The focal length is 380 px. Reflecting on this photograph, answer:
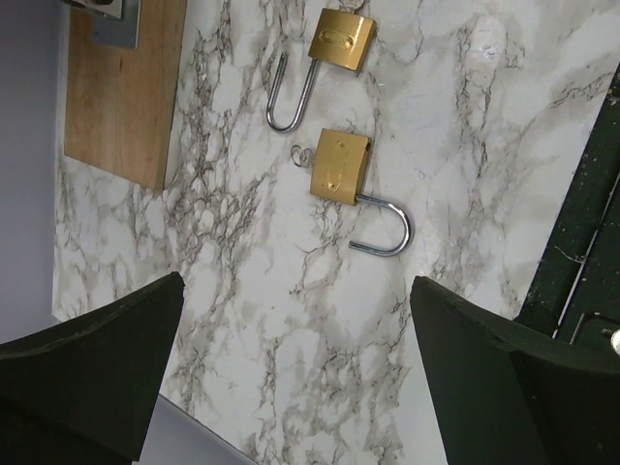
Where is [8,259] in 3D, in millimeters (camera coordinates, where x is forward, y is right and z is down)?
(624, -506, 36)

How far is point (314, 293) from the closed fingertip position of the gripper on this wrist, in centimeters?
27.4

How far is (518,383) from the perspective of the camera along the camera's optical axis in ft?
0.238

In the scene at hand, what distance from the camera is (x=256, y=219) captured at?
445mm

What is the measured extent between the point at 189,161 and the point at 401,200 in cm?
27.9

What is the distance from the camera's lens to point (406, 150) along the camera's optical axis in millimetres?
351

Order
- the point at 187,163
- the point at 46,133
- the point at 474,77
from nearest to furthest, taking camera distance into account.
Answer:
the point at 474,77 < the point at 187,163 < the point at 46,133

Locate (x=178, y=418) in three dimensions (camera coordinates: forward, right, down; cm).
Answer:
(57.9, -20.6, 27.8)

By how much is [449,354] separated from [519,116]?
0.877ft

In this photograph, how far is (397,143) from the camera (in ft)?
1.162

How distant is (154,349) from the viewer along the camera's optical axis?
0.123m

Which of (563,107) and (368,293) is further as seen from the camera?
(368,293)

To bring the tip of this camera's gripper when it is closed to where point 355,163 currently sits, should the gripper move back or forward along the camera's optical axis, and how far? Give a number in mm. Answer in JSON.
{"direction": "forward", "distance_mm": 210}

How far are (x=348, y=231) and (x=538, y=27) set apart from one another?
0.757 ft

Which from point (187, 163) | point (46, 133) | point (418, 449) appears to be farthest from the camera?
point (46, 133)

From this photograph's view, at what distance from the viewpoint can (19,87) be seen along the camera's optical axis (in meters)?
0.567

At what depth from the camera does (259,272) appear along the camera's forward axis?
0.453 meters

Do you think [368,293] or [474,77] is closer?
[474,77]

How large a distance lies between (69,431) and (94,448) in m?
0.013

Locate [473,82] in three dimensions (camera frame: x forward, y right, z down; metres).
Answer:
(0.317, 0.135, -0.130)

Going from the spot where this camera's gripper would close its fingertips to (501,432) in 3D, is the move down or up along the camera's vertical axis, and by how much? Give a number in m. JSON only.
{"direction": "down", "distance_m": 0.022}

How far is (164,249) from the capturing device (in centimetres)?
52.8

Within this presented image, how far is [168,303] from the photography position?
5.28 inches

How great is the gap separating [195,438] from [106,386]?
1.829 feet

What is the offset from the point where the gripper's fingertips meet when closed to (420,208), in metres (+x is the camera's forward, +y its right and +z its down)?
(0.202, 0.107, -0.045)

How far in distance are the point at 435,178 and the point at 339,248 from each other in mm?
119

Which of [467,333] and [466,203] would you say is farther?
[466,203]
